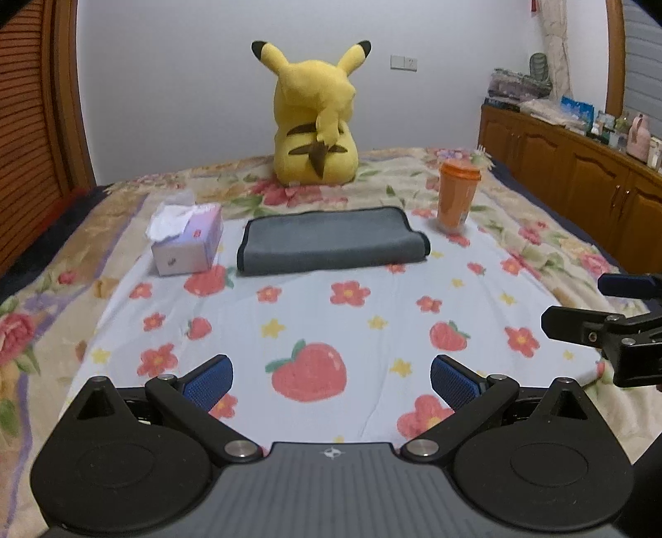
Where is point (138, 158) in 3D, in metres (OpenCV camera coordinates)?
(-1.199, -0.785, 1.484)

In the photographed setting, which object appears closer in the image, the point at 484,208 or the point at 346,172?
the point at 484,208

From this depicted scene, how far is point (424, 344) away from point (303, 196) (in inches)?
20.35

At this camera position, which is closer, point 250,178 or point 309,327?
point 309,327

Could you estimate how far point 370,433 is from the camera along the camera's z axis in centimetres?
25.5

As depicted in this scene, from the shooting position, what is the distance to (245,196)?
741 millimetres

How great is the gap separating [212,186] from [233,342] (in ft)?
2.224

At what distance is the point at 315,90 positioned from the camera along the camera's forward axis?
64.1 cm

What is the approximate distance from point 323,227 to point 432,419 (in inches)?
15.21

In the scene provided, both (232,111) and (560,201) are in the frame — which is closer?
(560,201)

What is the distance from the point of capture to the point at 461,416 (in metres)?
0.072

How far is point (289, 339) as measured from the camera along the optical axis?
1.144ft

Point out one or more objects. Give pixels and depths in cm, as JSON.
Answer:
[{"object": "tissue box", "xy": [188, 239], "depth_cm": 42.3}, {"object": "orange lidded cup", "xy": [458, 193], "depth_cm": 51.8}, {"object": "dark grey towel", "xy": [331, 241], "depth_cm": 49.7}, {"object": "yellow plush toy", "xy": [315, 119], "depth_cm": 71.1}]

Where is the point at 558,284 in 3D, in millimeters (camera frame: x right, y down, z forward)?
(417, -5, 462)

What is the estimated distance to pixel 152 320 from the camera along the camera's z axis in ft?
1.178

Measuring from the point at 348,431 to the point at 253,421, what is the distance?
89mm

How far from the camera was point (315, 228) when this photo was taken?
54.5 cm

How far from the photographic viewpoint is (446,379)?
121 mm
